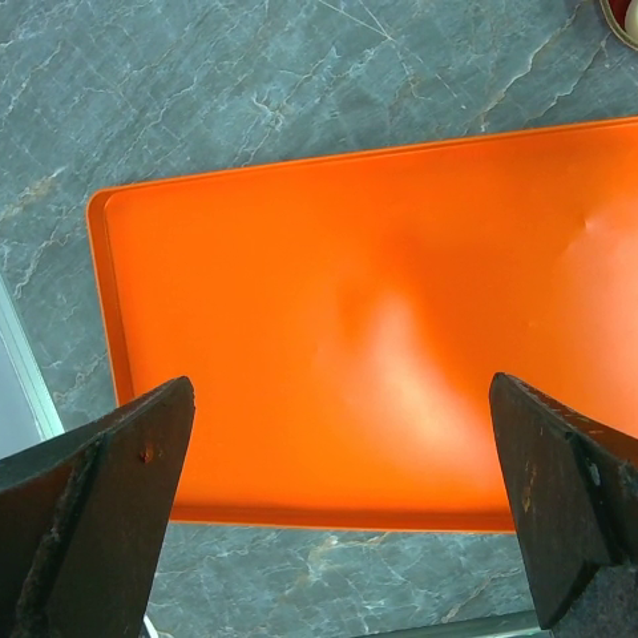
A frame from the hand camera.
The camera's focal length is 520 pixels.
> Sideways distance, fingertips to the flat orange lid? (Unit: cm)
4.0 centimeters right.
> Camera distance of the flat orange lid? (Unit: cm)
27.7 centimeters.
